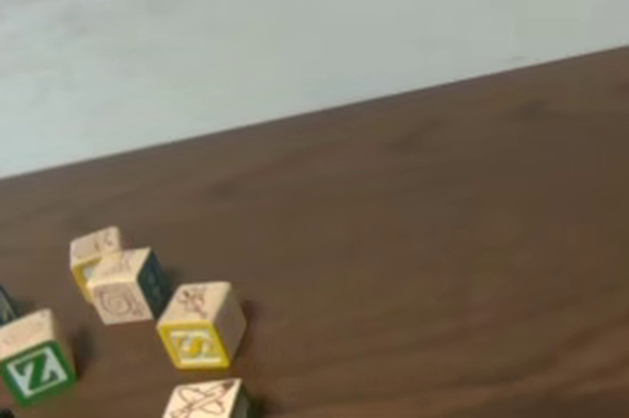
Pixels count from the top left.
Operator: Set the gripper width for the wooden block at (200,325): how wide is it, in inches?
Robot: 1.7 in
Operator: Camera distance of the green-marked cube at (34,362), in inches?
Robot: 14.6 in
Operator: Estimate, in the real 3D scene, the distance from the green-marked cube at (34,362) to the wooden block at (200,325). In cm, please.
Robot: 8.5 cm
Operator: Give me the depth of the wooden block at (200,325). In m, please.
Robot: 0.367 m
